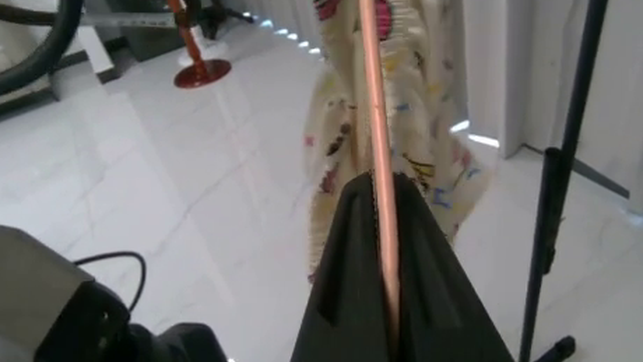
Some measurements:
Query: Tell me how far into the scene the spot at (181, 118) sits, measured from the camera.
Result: about 266 cm
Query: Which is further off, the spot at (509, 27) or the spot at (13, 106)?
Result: the spot at (13, 106)
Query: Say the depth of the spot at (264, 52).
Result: about 315 cm
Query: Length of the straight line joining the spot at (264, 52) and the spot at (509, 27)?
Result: about 193 cm
